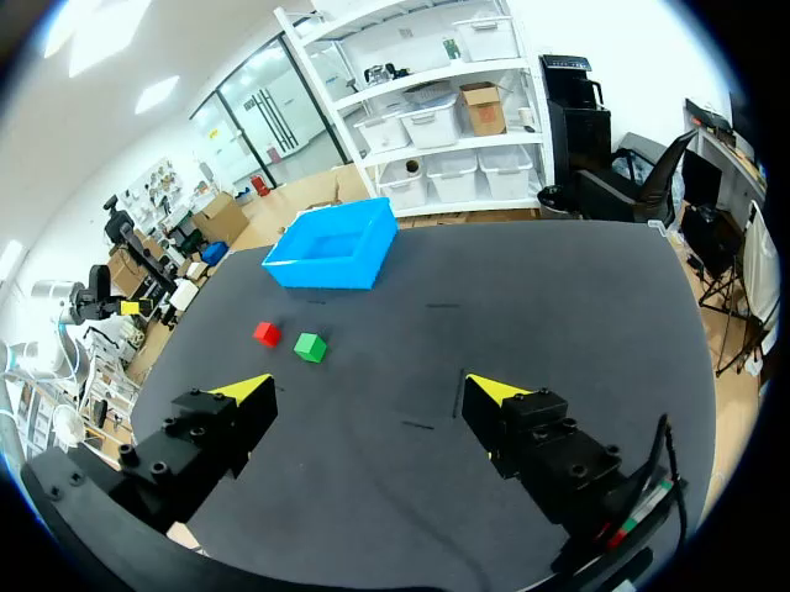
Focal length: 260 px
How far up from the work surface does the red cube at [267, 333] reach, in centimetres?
2.7

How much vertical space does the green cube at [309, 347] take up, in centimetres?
2.7

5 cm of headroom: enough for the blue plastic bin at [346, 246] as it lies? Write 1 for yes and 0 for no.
0

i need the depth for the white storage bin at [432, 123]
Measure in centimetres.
108.7

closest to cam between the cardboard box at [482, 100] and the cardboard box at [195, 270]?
cardboard box at [482, 100]

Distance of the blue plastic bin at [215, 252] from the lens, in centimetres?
277.1

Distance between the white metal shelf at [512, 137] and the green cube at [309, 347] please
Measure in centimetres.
132.1

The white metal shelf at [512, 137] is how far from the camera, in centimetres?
102.5

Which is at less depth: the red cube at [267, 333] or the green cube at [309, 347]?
green cube

